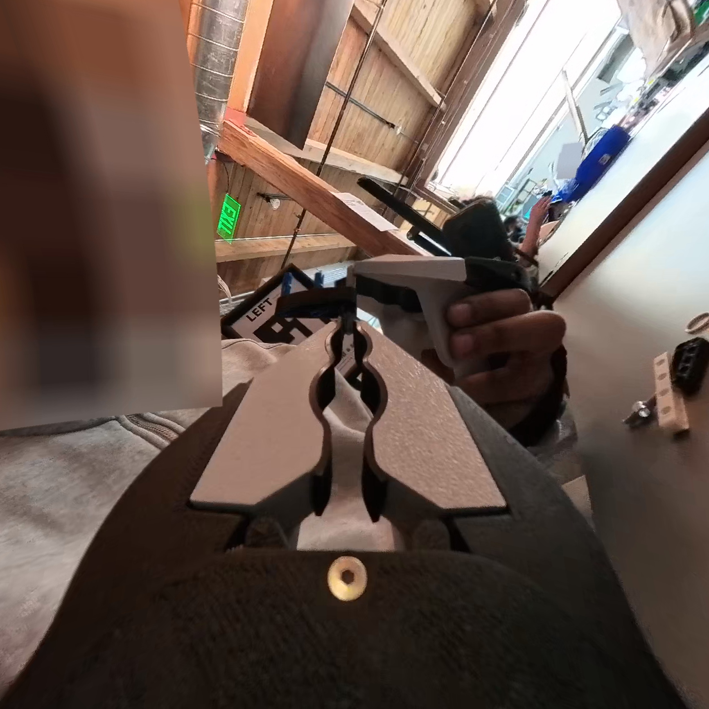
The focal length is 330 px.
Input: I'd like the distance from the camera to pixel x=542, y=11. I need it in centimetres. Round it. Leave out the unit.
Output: 446
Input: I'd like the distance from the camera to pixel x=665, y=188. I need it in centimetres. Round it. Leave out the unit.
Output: 50
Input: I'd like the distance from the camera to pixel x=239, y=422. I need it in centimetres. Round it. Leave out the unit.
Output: 8
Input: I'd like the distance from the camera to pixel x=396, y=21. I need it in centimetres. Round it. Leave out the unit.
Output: 368
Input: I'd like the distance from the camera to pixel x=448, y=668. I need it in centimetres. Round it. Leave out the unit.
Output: 4
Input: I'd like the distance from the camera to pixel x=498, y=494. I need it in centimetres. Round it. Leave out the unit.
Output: 7
